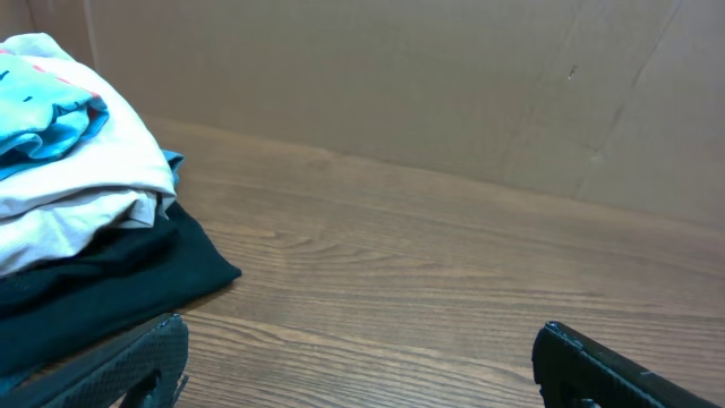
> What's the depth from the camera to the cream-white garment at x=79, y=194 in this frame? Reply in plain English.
Measured from the camera, the cream-white garment at x=79, y=194 is 24.2cm away.
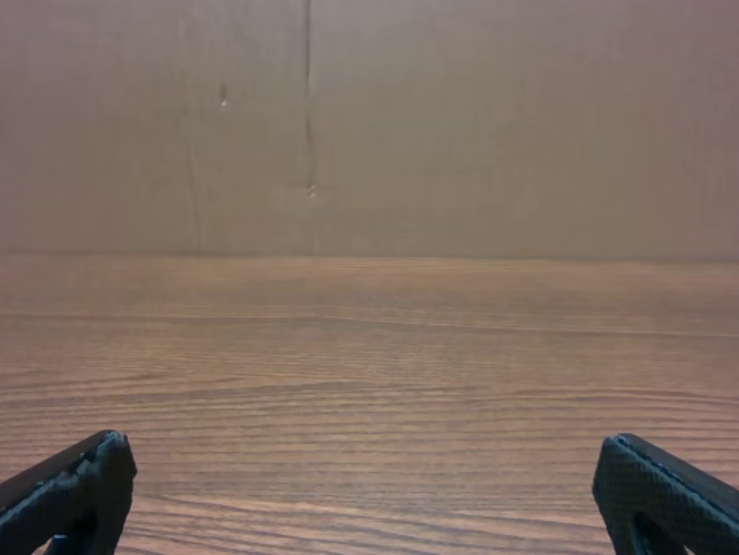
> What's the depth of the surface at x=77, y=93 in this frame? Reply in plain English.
Measured from the camera, the surface at x=77, y=93 is 58.4cm away.
